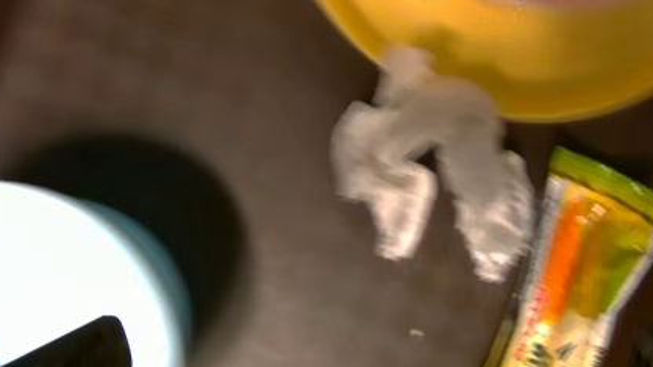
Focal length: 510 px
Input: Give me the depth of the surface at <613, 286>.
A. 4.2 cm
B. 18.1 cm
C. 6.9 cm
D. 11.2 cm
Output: B
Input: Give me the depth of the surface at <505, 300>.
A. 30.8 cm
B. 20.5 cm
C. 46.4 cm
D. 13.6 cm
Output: B
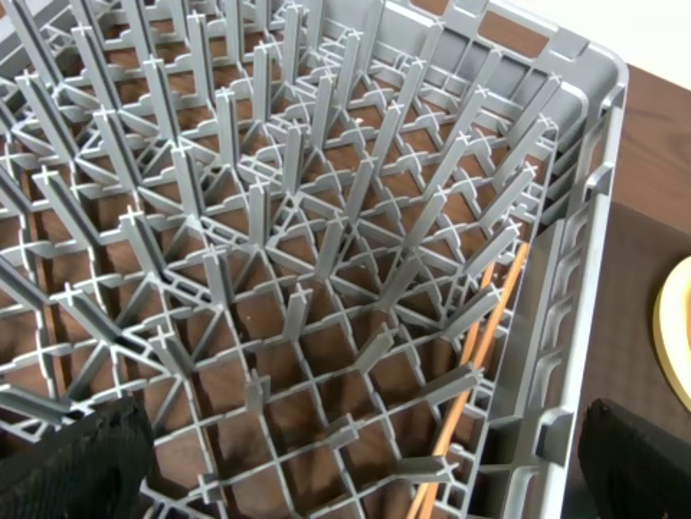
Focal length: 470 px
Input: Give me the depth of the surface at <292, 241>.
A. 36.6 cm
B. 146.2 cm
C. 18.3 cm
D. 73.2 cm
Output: A
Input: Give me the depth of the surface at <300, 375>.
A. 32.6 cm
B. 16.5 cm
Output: A
